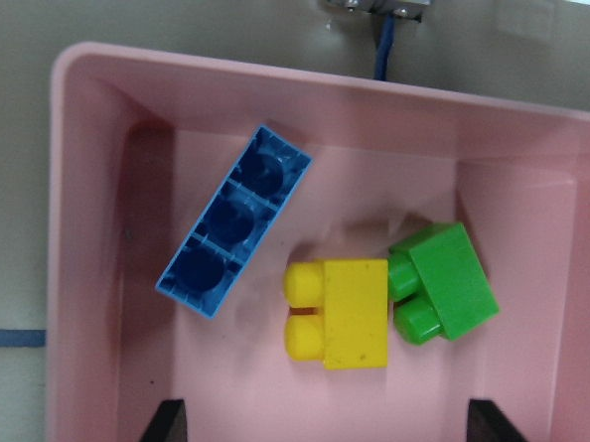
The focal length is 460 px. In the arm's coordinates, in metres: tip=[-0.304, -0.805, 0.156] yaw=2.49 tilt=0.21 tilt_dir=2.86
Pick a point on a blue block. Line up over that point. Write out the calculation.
Blue block: pixel (257, 188)
Spot straight below the gripper: (270, 316)
Gap right in the image: about -0.011 m
Gap up in the image: about 0.084 m
Image right, in the arm's axes = (cos(yaw), sin(yaw)) = (cos(2.49), sin(2.49)) = (-0.795, 0.606)
Image up, in the arm's axes = (-sin(yaw), cos(yaw)) = (-0.606, -0.795)
Move = gap right * image right + gap up * image up = -0.011 * (-0.795, 0.606) + 0.084 * (-0.606, -0.795) = (-0.042, -0.073) m
New position = tip + move = (-0.304, -0.805) + (-0.042, -0.073) = (-0.346, -0.878) m
Distance to move = sqrt((-0.042)^2 + (-0.073)^2) = 0.084 m
Already lined up (within 0.02 m)? 0.084 >= 0.02, so no
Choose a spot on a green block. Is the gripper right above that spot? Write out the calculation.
Green block: pixel (441, 292)
Spot straight below the gripper: (270, 316)
Gap right in the image: about 0.106 m
Gap up in the image: about 0.016 m
Image right, in the arm's axes = (cos(yaw), sin(yaw)) = (cos(2.49), sin(2.49)) = (-0.795, 0.606)
Image up, in the arm's axes = (-sin(yaw), cos(yaw)) = (-0.606, -0.795)
Move = gap right * image right + gap up * image up = 0.106 * (-0.795, 0.606) + 0.016 * (-0.606, -0.795) = (-0.094, 0.052) m
New position = tip + move = (-0.304, -0.805) + (-0.094, 0.052) = (-0.398, -0.753) m
Distance to move = sqrt((-0.094)^2 + 0.052^2) = 0.107 m
Lined up (within 0.02 m)? 0.107 >= 0.02, so no
